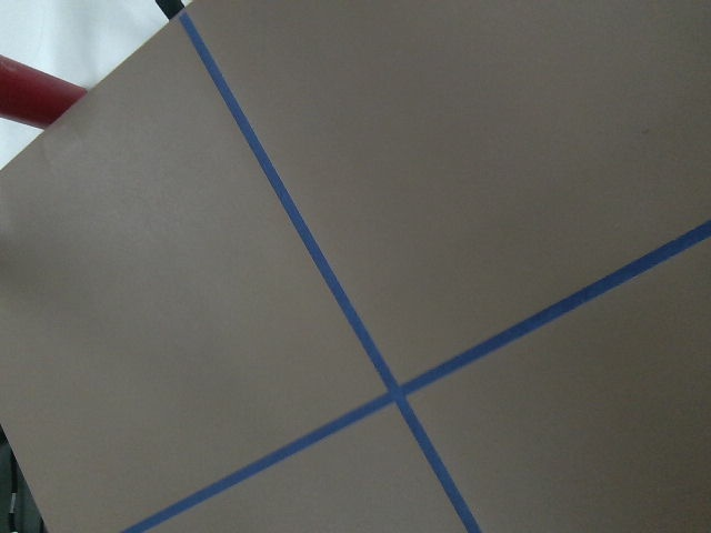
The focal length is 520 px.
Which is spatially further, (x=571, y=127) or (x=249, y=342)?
(x=249, y=342)

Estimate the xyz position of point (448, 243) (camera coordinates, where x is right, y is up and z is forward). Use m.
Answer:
(0.073, 0.020, 0.409)

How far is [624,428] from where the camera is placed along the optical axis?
37.5cm

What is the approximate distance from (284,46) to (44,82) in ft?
1.002

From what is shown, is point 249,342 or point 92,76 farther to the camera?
point 92,76

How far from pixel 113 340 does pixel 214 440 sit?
5.58 inches

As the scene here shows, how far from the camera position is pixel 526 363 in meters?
0.394

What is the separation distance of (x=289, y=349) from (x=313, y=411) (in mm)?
57

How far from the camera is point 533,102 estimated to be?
389mm

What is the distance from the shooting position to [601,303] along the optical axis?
378mm

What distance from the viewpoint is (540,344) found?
15.39 inches

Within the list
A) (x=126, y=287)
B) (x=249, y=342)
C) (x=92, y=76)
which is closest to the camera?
(x=249, y=342)

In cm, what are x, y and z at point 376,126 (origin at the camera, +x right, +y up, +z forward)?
(1.6, 11.8, 42.5)

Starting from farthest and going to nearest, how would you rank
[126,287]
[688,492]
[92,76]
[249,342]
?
[92,76] > [126,287] > [249,342] > [688,492]

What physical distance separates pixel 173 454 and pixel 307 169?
0.294m

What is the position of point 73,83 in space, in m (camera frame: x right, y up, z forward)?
(-0.346, 0.228, 0.632)

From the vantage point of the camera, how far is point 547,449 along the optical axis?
0.391m

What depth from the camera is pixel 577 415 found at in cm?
38.4

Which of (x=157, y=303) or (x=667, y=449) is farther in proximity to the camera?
(x=157, y=303)

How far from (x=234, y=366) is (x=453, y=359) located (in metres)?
0.196

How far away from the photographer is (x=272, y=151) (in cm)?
45.3

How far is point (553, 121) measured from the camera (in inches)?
15.17

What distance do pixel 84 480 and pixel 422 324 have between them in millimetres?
380
